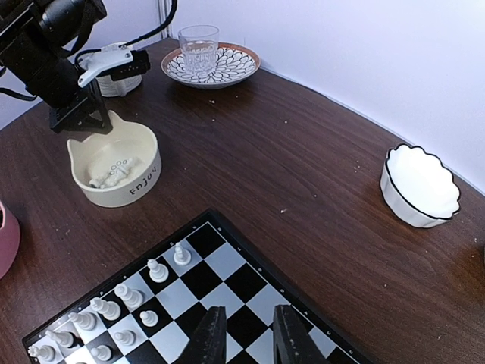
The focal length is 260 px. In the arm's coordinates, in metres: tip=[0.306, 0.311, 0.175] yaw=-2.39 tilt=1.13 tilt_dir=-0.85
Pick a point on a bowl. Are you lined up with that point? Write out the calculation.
Bowl: at (420, 189)
Spot straight below the gripper: (242, 344)
Error right in the image ~ 0.279 m
Error up in the image ~ 0.192 m
Image right, in the arm's axes = (cos(yaw), sin(yaw)) = (cos(-2.39), sin(-2.39)) = (-0.731, -0.683)
Image up, in the arm's axes = (-sin(yaw), cos(yaw)) = (0.683, -0.731)
Move = error right * image right + error up * image up = 0.279 * (-0.731, -0.683) + 0.192 * (0.683, -0.731) = (-0.073, -0.331) m
New position = tip + move = (0.306, 0.311) + (-0.073, -0.331) = (0.233, -0.020) m
Distance to move = sqrt((-0.073)**2 + (-0.331)**2) = 0.339 m
Lined up (within 0.02 m)? 0.339 >= 0.02, so no
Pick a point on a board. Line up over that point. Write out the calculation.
Board: at (228, 274)
Spot straight below the gripper: (242, 344)
Error right in the image ~ -0.014 m
Error up in the image ~ 0.071 m
Image right, in the arm's axes = (cos(yaw), sin(yaw)) = (cos(-2.39), sin(-2.39)) = (-0.731, -0.683)
Image up, in the arm's axes = (-sin(yaw), cos(yaw)) = (0.683, -0.731)
Move = error right * image right + error up * image up = -0.014 * (-0.731, -0.683) + 0.071 * (0.683, -0.731) = (0.059, -0.042) m
New position = tip + move = (0.306, 0.311) + (0.059, -0.042) = (0.365, 0.269) m
Distance to move = sqrt(0.059**2 + (-0.042)**2) = 0.072 m
Lined up before moving (within 0.02 m)? 0.072 >= 0.02, so no
